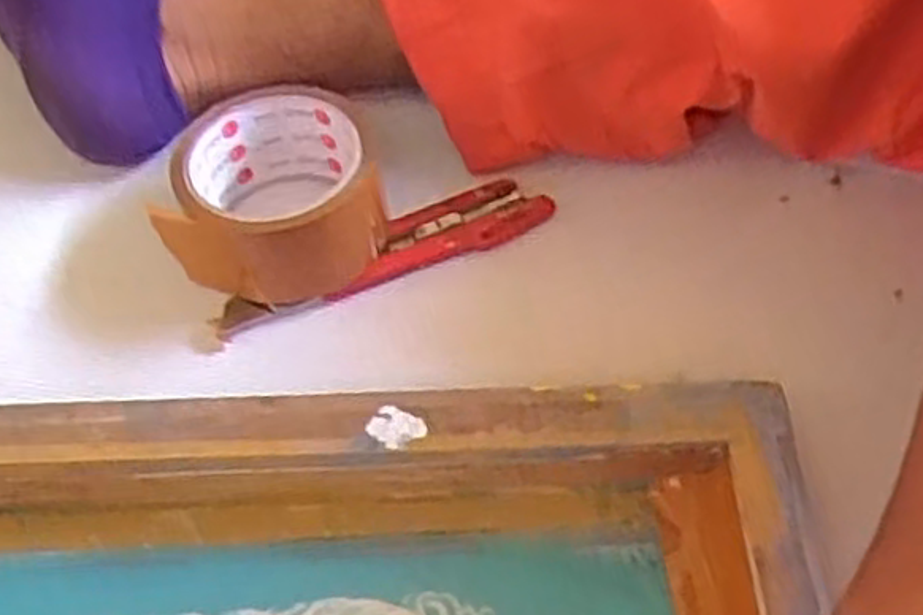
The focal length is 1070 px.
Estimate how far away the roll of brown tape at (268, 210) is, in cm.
50.5
